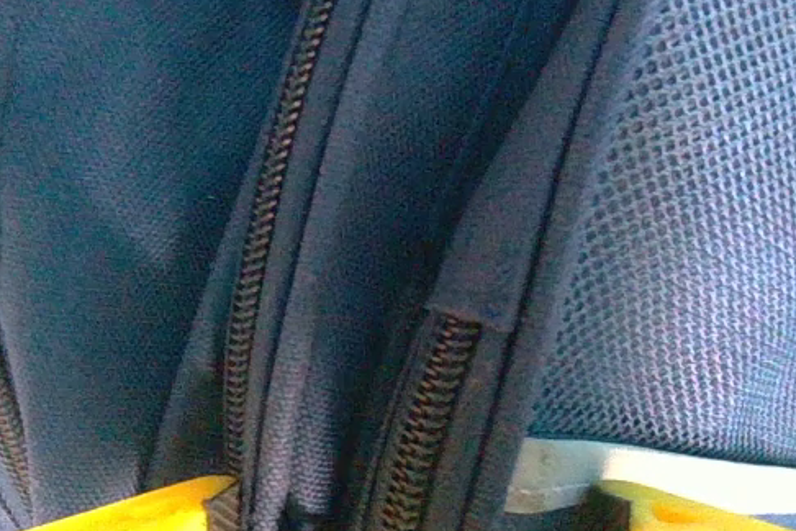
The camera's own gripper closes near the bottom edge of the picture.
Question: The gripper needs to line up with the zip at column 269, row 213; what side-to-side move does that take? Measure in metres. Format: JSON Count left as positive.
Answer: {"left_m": 0.021}

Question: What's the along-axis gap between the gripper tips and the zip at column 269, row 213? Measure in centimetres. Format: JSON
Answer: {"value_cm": 1.5}

